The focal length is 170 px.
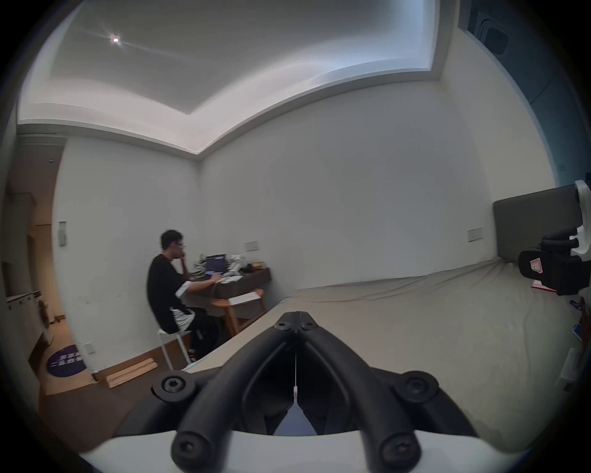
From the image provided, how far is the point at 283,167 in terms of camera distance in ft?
5.41

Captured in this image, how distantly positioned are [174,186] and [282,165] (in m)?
1.38

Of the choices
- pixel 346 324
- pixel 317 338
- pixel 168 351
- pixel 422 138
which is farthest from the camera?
pixel 168 351

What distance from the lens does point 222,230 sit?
2021 mm

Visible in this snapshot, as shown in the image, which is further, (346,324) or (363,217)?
(363,217)

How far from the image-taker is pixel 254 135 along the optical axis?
1.77m

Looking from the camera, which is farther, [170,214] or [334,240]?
[170,214]

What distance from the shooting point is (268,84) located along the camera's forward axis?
56.58 inches

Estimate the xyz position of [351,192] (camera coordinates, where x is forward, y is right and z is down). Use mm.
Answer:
(1414, 482, -388)

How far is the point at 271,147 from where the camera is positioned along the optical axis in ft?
5.55

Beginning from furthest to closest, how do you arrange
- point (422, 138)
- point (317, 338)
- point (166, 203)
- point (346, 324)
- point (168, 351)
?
point (166, 203), point (168, 351), point (422, 138), point (346, 324), point (317, 338)

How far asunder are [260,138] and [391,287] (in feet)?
6.37

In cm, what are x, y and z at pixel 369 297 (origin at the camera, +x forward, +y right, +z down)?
(110.2, 51.4, 42.1)

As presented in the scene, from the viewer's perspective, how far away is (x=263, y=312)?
1.46 meters

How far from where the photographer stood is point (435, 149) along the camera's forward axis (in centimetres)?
107.4

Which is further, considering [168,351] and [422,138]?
[168,351]

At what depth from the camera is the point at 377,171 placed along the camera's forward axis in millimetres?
1312

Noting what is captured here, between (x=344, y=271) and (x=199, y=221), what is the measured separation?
73.96 inches

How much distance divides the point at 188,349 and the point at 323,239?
1.65 metres

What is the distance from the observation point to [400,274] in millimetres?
1284

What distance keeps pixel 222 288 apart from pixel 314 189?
3.811 ft

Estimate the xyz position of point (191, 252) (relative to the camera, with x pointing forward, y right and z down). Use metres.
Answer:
(1.889, -1.277, 0.189)

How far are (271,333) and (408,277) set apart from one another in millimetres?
1542
